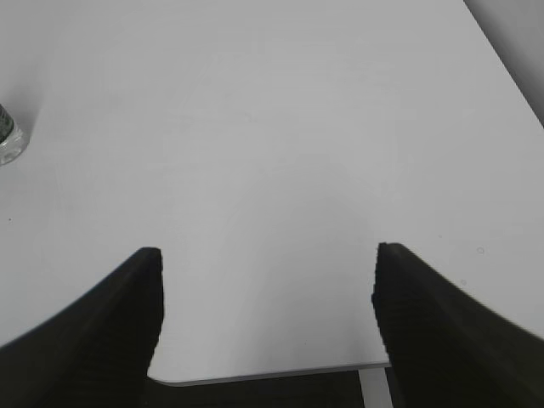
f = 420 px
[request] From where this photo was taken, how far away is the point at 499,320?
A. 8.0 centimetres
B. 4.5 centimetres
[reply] A
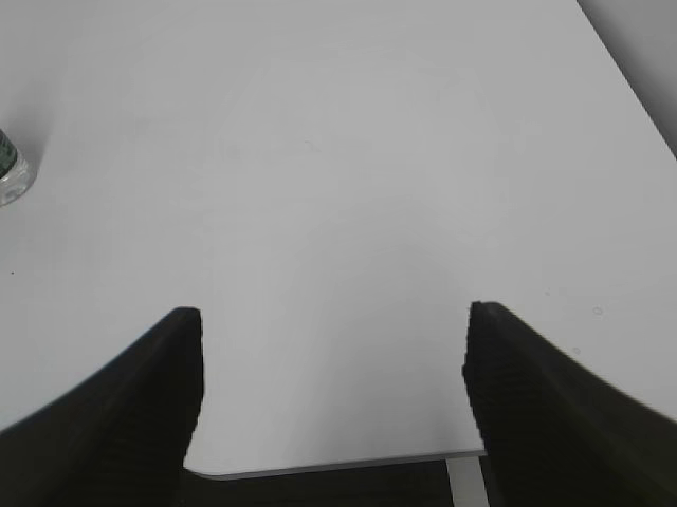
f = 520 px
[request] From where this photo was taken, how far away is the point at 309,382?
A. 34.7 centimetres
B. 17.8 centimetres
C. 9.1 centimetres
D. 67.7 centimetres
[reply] A
